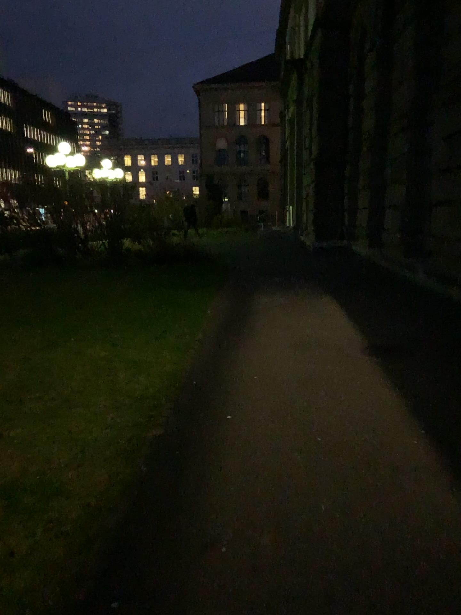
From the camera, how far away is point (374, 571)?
206cm

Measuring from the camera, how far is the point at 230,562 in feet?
7.03

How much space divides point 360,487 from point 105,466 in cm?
142

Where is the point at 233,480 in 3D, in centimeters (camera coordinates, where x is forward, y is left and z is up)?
(275, -2, -97)

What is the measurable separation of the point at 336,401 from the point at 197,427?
1.07m

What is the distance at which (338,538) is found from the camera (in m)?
2.27

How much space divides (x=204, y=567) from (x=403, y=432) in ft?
5.41

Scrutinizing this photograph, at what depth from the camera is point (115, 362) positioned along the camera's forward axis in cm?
465

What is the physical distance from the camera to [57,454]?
3043mm

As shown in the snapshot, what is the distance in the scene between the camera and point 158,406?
3766 millimetres

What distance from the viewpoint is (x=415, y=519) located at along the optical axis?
238 cm

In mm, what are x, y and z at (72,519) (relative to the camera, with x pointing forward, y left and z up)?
(2439, 754, -1044)

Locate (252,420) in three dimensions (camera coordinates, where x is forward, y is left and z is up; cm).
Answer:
(349, -16, -82)

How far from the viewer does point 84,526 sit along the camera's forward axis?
7.84 ft

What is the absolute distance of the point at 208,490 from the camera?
267 cm

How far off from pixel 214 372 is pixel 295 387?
2.52 feet
